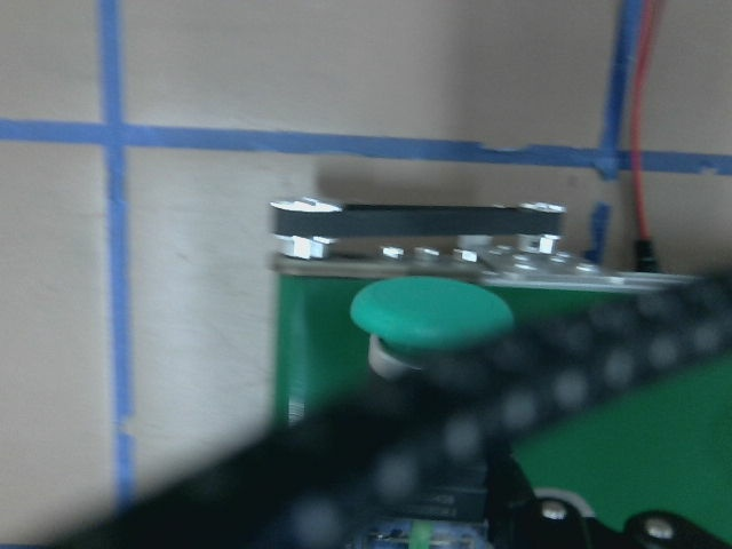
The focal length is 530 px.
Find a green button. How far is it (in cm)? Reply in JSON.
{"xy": [418, 313], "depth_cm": 13.6}
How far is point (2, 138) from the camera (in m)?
0.25
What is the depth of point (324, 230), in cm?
19.9
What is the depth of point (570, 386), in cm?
12.7
